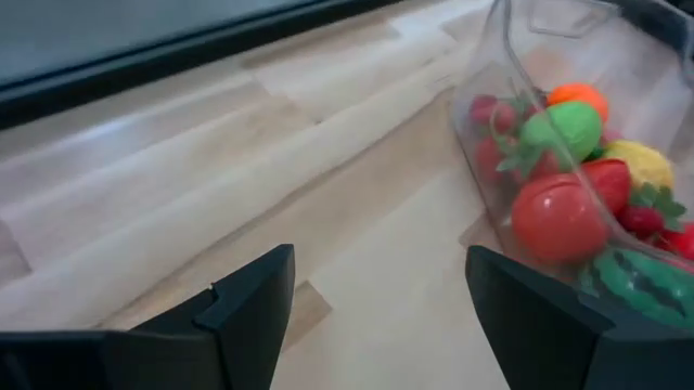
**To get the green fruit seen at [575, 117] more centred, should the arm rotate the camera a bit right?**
Yes

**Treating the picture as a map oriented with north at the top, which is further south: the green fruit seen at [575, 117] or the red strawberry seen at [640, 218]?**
The red strawberry

